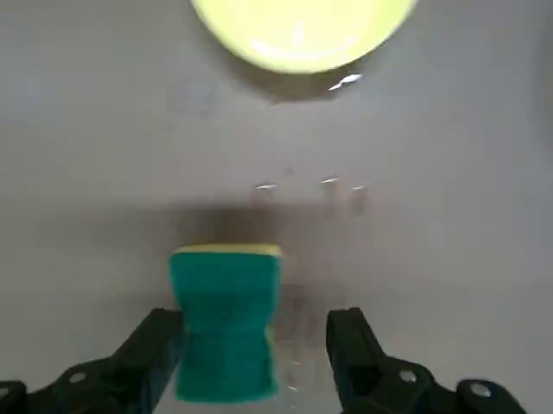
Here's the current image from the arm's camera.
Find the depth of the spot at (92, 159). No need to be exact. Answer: 22 centimeters.
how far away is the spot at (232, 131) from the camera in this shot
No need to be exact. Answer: 22 centimeters.
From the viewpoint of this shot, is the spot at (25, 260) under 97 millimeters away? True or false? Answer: False.
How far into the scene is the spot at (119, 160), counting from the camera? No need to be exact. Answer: 22 centimeters.
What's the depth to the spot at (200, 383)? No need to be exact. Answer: 21 centimeters.
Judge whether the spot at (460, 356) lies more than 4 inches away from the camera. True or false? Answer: True.
